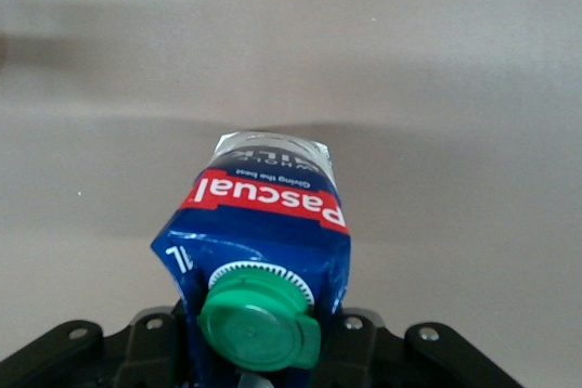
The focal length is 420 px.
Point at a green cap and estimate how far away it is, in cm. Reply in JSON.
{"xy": [256, 323], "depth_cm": 11.7}
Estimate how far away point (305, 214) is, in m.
0.14
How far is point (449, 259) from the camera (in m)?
0.38
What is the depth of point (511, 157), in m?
0.36
